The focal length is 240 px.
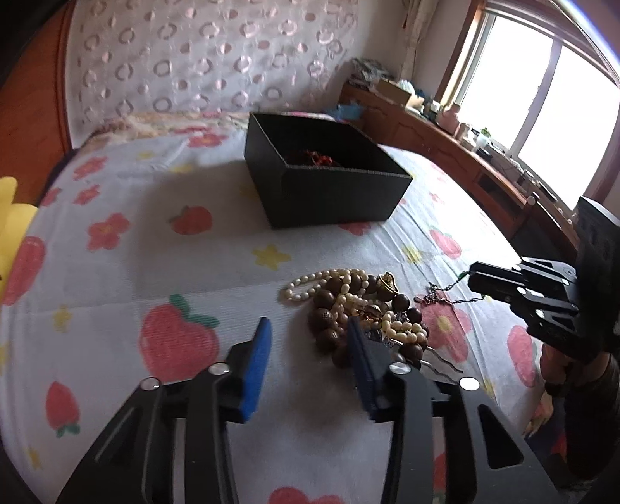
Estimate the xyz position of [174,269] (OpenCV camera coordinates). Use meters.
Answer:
(-0.090, 0.004, 0.141)

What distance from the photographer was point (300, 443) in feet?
0.317

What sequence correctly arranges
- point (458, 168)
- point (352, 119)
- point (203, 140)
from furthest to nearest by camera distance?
1. point (352, 119)
2. point (458, 168)
3. point (203, 140)

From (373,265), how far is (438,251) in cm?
9.5

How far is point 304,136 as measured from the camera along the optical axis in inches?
9.74

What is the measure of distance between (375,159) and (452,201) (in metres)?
0.199

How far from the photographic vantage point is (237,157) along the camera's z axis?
248mm

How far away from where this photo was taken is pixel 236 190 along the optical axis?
0.208 metres

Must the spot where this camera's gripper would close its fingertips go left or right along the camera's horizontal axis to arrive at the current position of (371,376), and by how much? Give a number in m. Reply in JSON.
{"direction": "right", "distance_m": 0.022}

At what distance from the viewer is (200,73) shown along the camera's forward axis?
4.060 feet

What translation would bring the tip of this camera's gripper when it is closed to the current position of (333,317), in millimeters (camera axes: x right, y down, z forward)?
(14, -3, 7)

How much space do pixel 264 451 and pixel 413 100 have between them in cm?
197.6

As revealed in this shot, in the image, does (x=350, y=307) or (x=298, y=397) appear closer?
(x=298, y=397)

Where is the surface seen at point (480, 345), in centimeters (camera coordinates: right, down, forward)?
(15.2, 7.3, 16.3)

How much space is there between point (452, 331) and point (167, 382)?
8.05 inches

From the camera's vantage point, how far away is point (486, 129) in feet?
3.600

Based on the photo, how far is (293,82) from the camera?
1.590 meters

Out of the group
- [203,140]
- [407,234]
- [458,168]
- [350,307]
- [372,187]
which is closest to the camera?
[350,307]

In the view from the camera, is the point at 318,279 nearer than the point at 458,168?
Yes

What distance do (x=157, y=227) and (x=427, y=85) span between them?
7.439 ft

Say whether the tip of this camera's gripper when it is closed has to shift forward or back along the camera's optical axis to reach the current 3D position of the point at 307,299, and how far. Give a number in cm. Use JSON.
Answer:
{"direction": "forward", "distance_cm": 2.4}

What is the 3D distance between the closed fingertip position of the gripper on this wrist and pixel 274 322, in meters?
0.022

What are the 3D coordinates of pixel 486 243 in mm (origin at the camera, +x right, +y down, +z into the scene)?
(265, -30, 285)

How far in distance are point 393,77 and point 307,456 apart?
2.443 m

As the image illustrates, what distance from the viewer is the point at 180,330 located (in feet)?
0.388

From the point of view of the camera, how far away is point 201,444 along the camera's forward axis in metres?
0.043
